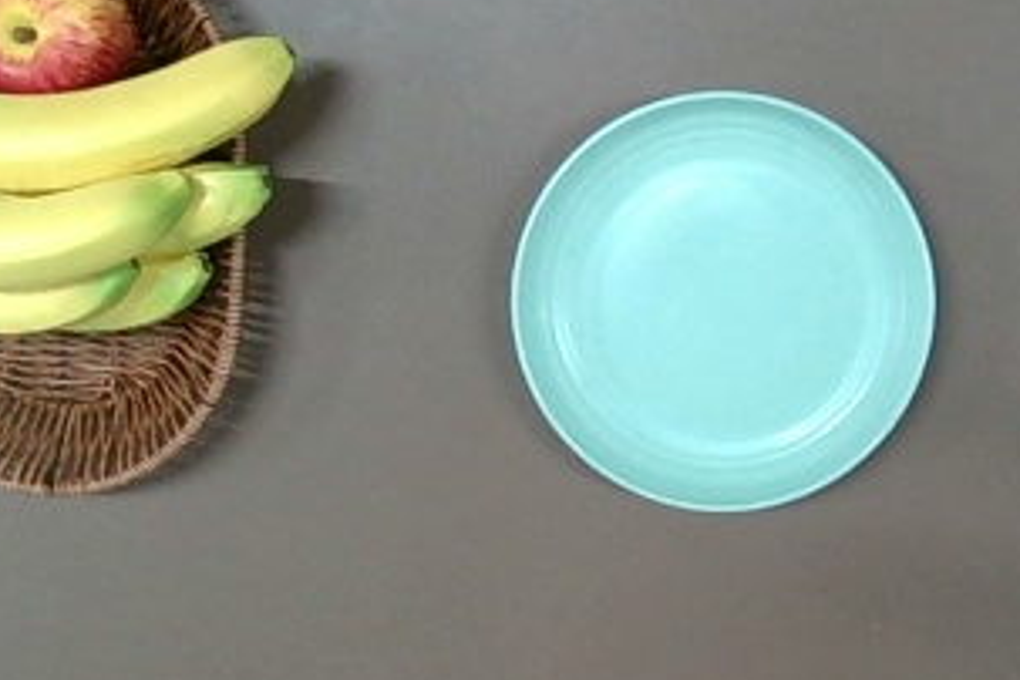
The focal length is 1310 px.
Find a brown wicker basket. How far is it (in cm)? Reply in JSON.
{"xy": [48, 415], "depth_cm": 65.8}
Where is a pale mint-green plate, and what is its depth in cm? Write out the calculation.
Position in the image: (722, 291)
Opposite edges: (513, 301), (934, 301)
Size in the image = 934 - 513 = 421 px
True size ≈ 19.8 cm
Distance from the camera = focal length · true size / size in the image = 1310 · 19.8 / 421 = 61.6 cm
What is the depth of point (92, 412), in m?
0.658
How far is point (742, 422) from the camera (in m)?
0.640
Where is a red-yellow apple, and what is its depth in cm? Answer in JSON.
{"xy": [42, 21], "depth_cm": 56.5}
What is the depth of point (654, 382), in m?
0.641
